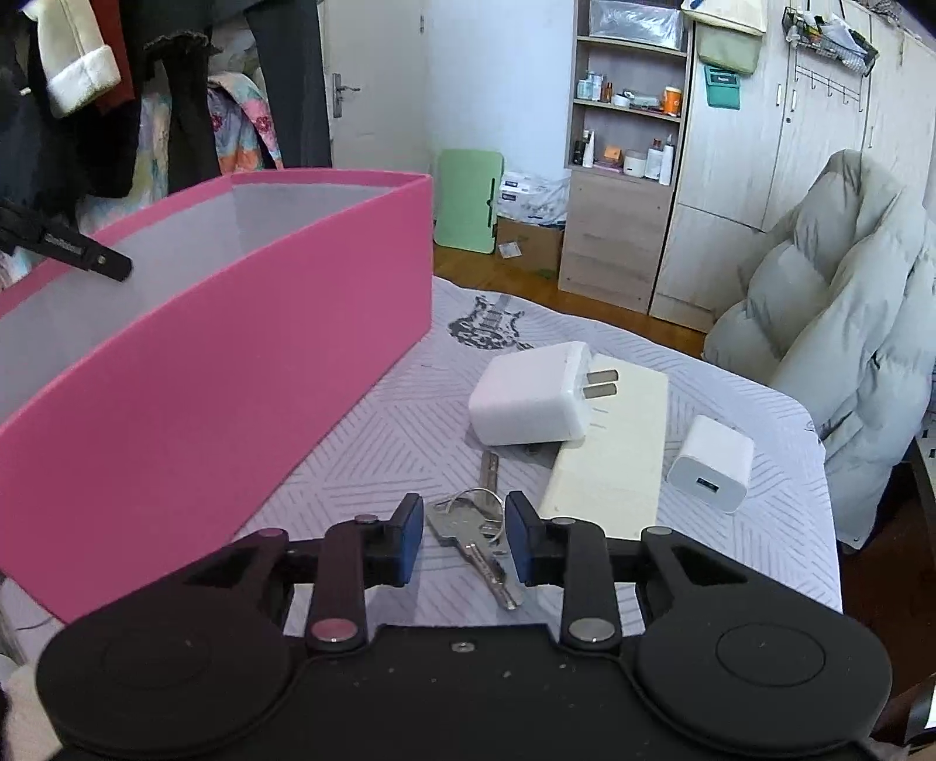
Estimate the actual length of the white plug charger at (531, 397). Use centimetres. Just the number.
Answer: 7.2
Which is farther from the spot the photo was taken from, the pink box at (161, 400) or the white cube charger at (709, 469)?
Answer: white cube charger
